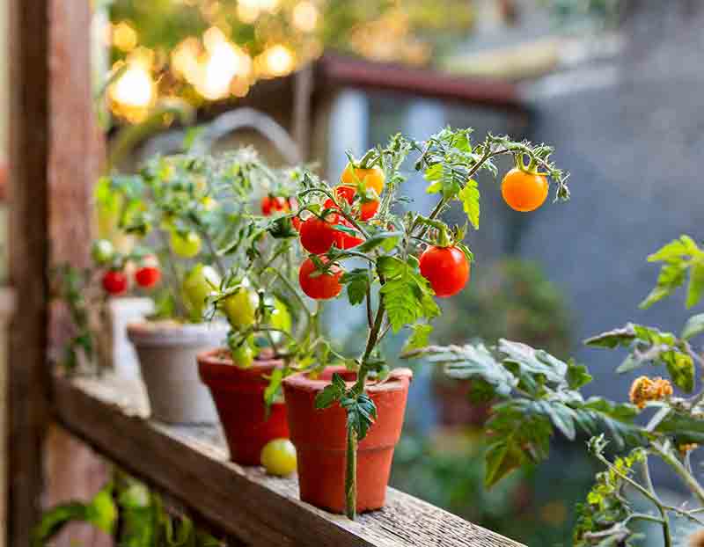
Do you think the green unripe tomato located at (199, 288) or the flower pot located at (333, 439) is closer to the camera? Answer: the flower pot
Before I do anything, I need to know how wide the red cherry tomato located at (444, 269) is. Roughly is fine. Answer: 38mm
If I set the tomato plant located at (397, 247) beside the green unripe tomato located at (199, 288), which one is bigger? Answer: the tomato plant
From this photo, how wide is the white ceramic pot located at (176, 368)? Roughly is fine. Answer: 108mm
